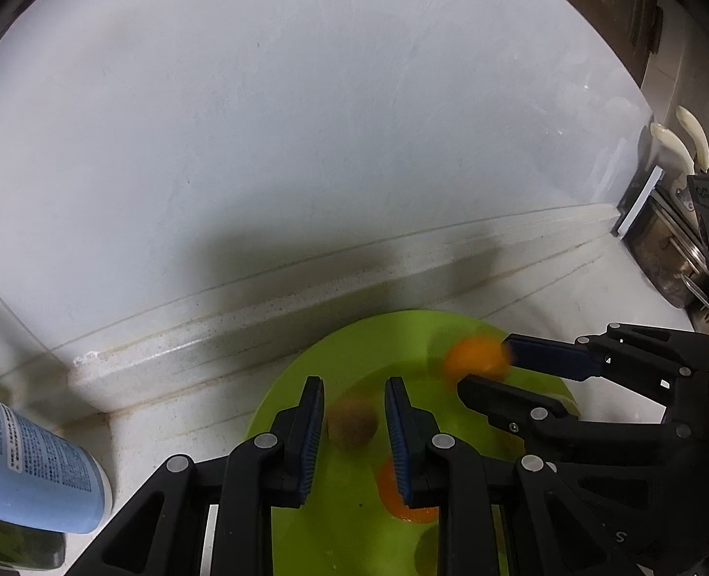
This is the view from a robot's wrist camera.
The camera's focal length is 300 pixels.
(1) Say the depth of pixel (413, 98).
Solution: 110 mm
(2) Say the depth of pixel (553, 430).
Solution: 74 mm
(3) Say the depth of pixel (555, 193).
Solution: 228 mm
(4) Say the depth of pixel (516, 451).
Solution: 139 mm
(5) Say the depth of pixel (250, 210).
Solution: 119 mm
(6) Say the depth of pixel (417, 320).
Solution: 190 mm
